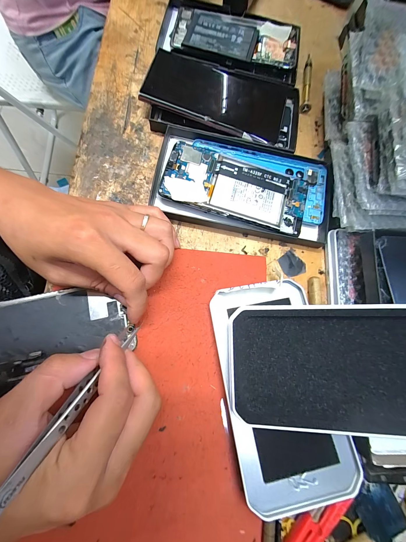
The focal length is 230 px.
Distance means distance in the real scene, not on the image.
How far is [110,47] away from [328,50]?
28.4cm

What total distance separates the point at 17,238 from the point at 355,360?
27.5 centimetres

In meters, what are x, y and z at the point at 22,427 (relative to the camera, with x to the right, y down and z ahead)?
(-0.101, 0.088, 0.127)

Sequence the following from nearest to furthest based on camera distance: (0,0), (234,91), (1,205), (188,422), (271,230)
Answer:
(1,205)
(188,422)
(271,230)
(234,91)
(0,0)

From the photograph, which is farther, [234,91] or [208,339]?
[234,91]

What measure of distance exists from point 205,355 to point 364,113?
26.5 cm

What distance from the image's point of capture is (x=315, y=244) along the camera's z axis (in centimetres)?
23.7

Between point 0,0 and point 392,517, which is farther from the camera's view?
point 0,0

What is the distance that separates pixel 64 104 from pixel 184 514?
2.575ft

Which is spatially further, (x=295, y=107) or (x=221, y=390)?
(x=295, y=107)

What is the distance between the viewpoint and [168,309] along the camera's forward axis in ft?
0.70

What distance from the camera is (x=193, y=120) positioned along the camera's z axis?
0.816 ft

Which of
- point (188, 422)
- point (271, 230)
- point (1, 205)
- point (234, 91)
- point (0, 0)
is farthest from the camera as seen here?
point (0, 0)

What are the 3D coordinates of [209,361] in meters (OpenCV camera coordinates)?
(0.006, 0.083, 0.206)

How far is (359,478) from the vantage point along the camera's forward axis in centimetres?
17.6

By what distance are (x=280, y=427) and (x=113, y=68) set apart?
16.12 inches

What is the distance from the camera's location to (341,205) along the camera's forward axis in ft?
0.73

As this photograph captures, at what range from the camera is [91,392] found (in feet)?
0.48

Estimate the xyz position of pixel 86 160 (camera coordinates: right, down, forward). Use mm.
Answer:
(-124, -119, 241)

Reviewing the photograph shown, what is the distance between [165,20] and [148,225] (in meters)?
0.30

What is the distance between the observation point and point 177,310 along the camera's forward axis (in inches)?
8.41

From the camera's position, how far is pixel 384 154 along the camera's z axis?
187 mm

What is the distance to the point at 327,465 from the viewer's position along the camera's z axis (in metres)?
0.18
